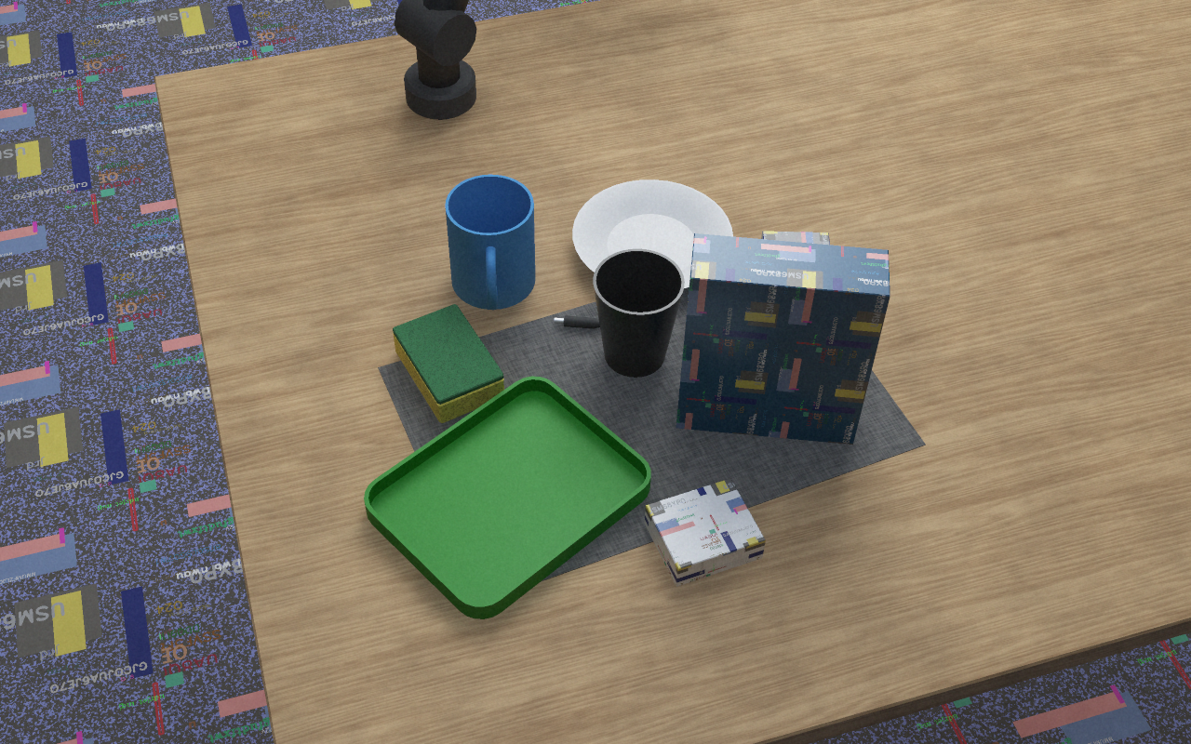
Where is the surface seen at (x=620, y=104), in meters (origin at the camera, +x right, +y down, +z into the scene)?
(0.029, -0.314, 1.692)

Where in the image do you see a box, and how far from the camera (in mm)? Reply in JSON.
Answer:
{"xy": [703, 532], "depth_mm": 1265}

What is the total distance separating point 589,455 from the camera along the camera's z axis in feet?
4.43

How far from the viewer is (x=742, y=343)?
127.6cm

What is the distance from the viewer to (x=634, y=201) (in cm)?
156.7

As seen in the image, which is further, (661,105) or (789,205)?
(661,105)

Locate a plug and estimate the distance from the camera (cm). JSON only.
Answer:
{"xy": [578, 322], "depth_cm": 145.2}

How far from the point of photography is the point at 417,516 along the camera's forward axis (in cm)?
130.3

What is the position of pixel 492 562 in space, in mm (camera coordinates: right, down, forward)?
(-91, 168, 1273)

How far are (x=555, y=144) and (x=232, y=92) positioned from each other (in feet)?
1.28

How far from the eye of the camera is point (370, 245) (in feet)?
5.03

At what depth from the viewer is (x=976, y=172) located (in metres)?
1.62

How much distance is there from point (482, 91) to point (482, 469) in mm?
558

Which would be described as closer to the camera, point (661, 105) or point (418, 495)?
point (418, 495)

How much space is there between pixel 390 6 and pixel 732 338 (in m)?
2.06

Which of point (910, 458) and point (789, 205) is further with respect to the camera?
point (789, 205)

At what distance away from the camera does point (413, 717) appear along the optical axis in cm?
117.9

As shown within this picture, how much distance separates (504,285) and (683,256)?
7.90 inches

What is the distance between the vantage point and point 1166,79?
1739 mm
